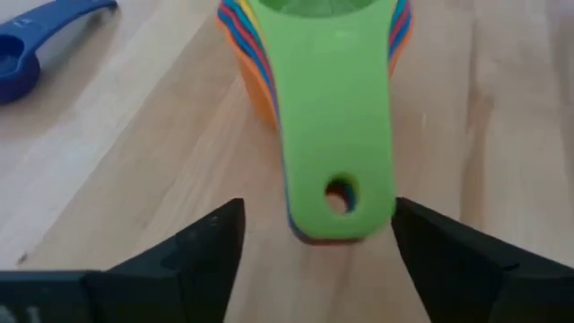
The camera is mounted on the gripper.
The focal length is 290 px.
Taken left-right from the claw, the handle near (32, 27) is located 183 mm left.
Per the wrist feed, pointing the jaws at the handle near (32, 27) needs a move up.
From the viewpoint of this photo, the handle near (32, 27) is 194 mm away.
